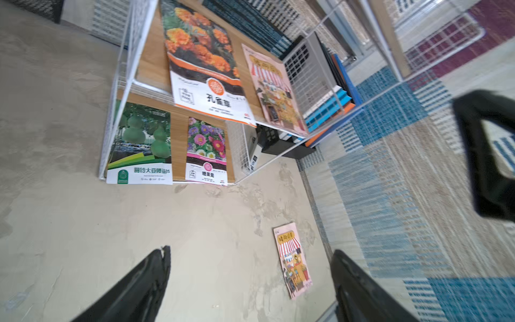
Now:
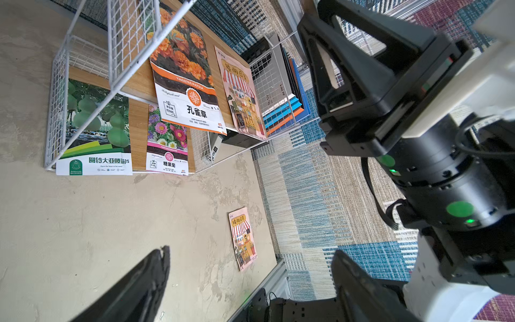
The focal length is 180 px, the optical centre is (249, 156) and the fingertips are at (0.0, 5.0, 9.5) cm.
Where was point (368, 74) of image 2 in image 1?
out of view
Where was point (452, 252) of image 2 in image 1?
out of view
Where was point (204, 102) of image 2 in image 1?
[228, 92]
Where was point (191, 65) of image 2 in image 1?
[214, 58]
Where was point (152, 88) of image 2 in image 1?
[167, 77]
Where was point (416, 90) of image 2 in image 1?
out of view
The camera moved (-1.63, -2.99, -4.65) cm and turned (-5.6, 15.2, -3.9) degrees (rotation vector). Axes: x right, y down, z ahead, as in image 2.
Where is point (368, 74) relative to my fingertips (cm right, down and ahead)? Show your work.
In image 1: out of view, so can't triangulate
Estimated depth: about 12.0 cm
Right of the camera: about 8.0 cm
Down from the camera: about -5.2 cm
Offset = (right, down, depth) - fingertips = (8.0, -5.2, 12.0) - (0.0, 5.0, 9.5) = (8.0, -10.2, 2.5) cm
Is that point where the fingertips would close? no
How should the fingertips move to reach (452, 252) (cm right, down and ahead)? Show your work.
In image 1: out of view, so can't triangulate
Estimated depth: about 17.9 cm
Right of the camera: about 20.3 cm
Down from the camera: about 9.0 cm
Offset = (right, down, depth) - fingertips = (20.3, 9.0, 17.9) - (0.0, 5.0, 9.5) = (20.3, 4.0, 8.4) cm
Is that point where the fingertips would close? no
